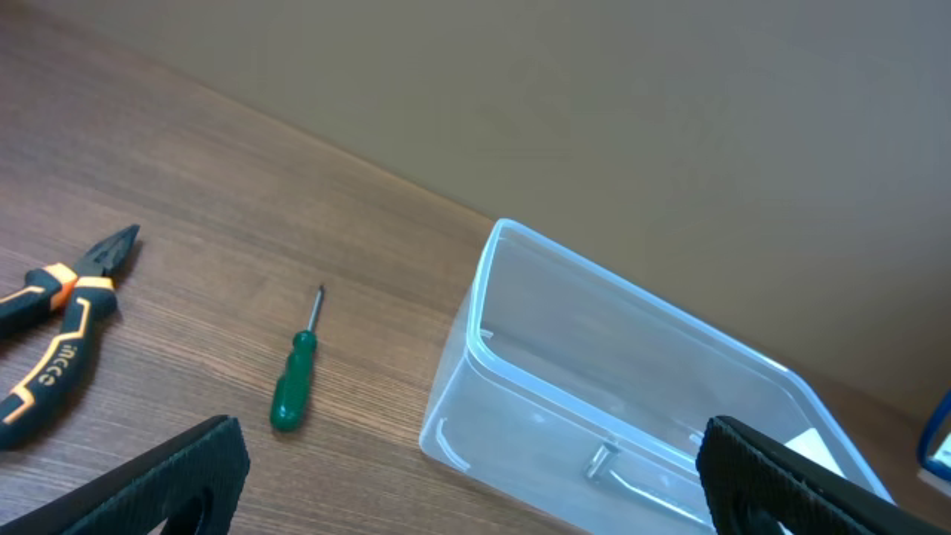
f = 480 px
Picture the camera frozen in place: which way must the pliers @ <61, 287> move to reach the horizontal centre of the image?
Right.
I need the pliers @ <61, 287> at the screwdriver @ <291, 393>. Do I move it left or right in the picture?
Right.
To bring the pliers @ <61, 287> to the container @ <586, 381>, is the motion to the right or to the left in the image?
Right.
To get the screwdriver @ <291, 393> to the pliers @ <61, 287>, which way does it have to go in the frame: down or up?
Up.
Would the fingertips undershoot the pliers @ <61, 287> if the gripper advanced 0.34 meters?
Nope.
